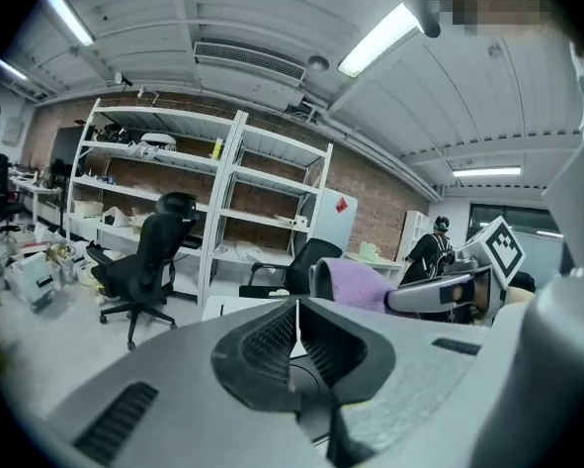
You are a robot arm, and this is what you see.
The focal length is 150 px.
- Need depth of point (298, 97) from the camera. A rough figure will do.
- 1.5 m
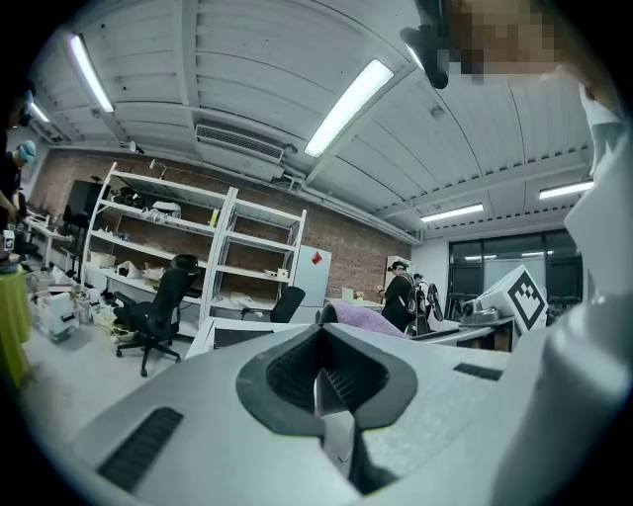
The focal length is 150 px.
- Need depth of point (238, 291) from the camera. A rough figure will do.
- 2.2 m
